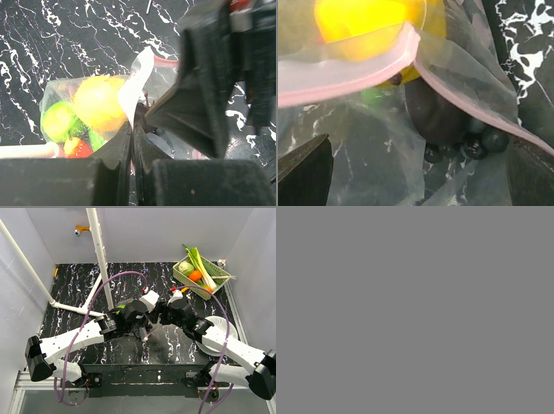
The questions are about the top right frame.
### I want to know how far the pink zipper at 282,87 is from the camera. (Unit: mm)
100 mm.

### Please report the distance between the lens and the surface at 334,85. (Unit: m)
0.102 m.

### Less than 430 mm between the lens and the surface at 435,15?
Yes.

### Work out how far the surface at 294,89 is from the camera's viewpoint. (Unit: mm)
99 mm.

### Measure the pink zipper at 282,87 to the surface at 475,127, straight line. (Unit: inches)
6.5 in.

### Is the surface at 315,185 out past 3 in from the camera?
Yes.

